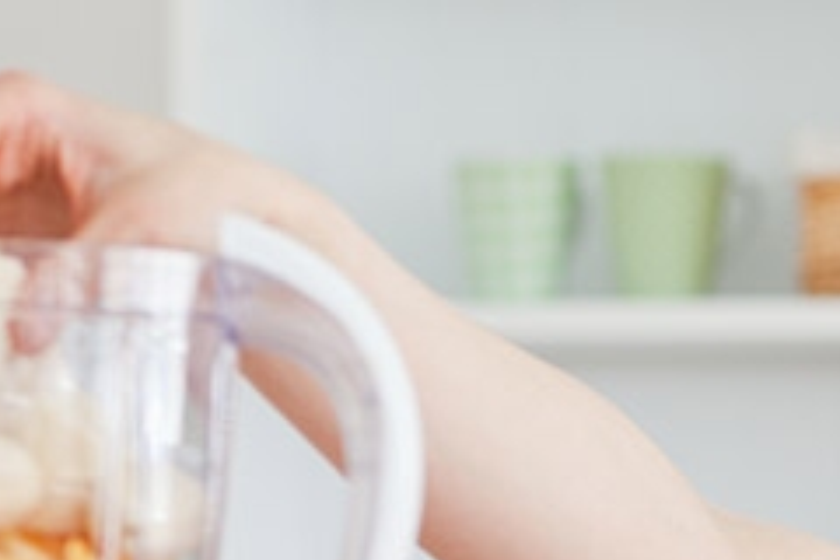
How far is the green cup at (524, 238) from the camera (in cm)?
427.9
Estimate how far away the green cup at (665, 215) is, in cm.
422.9
